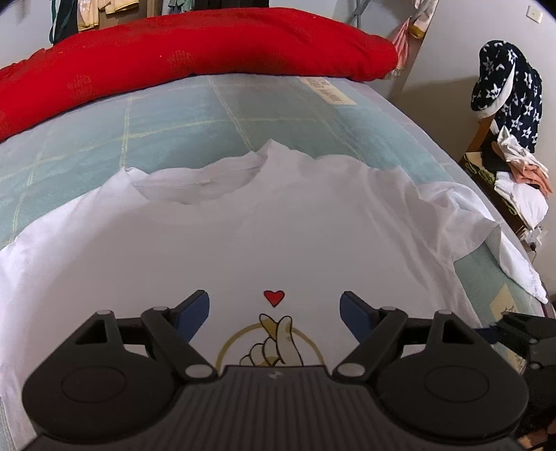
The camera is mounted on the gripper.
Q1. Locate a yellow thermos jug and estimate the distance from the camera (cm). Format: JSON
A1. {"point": null, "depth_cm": null}

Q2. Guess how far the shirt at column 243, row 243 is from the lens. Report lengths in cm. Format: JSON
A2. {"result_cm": 22.1}

